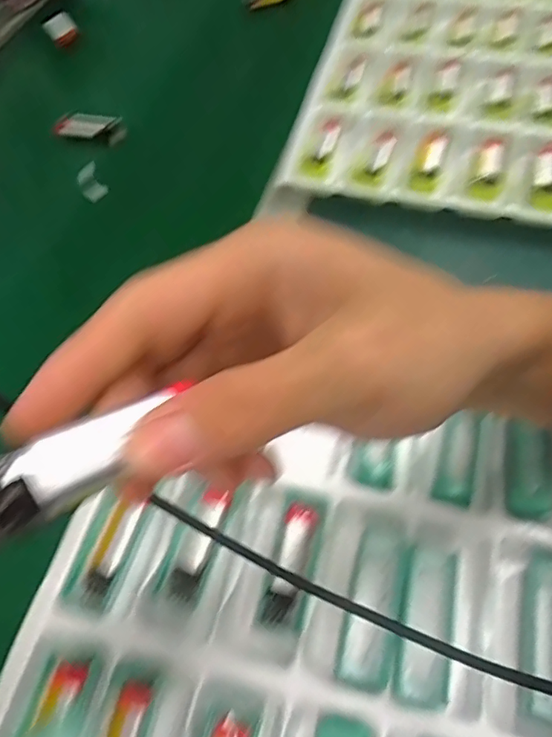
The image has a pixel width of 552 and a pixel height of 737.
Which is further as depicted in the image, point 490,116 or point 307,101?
point 307,101

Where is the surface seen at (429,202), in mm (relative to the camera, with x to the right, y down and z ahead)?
(133, -143, 464)

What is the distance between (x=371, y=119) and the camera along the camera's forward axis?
518 mm

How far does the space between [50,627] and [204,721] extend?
0.10 m

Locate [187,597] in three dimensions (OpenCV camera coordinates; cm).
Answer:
(-5.2, 13.5, 32.5)

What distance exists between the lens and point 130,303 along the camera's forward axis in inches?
5.77

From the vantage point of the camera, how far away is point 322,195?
1.578 ft

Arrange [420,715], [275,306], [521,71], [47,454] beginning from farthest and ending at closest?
[521,71], [420,715], [275,306], [47,454]

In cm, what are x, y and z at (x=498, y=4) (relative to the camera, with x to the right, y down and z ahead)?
(24.3, -39.7, 58.5)

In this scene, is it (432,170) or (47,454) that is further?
(432,170)

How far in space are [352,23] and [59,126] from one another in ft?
1.09

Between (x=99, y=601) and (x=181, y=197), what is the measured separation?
41.1cm

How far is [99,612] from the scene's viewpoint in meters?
0.32

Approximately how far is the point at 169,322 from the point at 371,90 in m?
0.48

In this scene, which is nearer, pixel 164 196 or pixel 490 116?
pixel 490 116

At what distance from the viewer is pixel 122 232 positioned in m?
0.63

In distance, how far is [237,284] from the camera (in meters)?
0.15

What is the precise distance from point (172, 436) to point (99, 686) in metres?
0.24

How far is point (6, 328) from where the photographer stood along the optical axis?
665mm

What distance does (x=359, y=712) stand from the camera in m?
0.28

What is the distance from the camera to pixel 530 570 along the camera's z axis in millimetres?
320

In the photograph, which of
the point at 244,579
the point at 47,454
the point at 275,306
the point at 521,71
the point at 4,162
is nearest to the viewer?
the point at 47,454

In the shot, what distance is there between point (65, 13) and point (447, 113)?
0.47 meters
